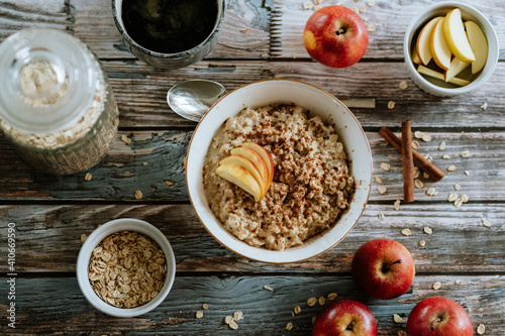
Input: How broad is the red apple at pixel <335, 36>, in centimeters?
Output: roughly 6.9 cm
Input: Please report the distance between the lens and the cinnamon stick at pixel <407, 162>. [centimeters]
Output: Its depth is about 77.9 cm.
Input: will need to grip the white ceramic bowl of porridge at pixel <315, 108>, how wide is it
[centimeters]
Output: Something like 18.6 cm.
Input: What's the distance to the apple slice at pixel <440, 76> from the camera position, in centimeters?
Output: It's roughly 78.1 cm from the lens.
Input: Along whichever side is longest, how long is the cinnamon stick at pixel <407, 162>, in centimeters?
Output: It's about 8.8 cm long.
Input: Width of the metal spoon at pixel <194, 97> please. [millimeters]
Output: 44 mm
